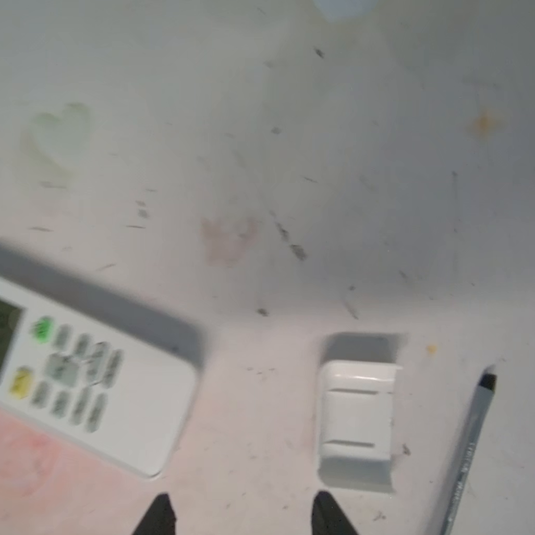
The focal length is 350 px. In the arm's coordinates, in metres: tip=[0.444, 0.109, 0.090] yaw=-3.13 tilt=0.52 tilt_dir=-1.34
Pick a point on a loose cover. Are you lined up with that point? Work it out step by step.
Loose cover: at (357, 424)
Spot straight below the gripper: (253, 427)
Gap right in the picture ≈ 0.049 m
Gap up in the picture ≈ 0.003 m
Picture right, in the arm's axes = (cos(yaw), sin(yaw)) = (cos(-3.13), sin(-3.13)) = (-1.000, -0.012)
Picture up, in the arm's axes = (-sin(yaw), cos(yaw)) = (0.012, -1.000)
Move = gap right × picture right + gap up × picture up = 0.049 × (-1.000, -0.012) + 0.003 × (0.012, -1.000) = (-0.049, -0.004) m
New position = tip + move = (0.444, 0.109) + (-0.049, -0.004) = (0.395, 0.105) m
Distance to move = √((-0.049)² + (-0.004)²) = 0.049 m
Lined up (within 0.02 m)? 0.049 ≥ 0.02, so no
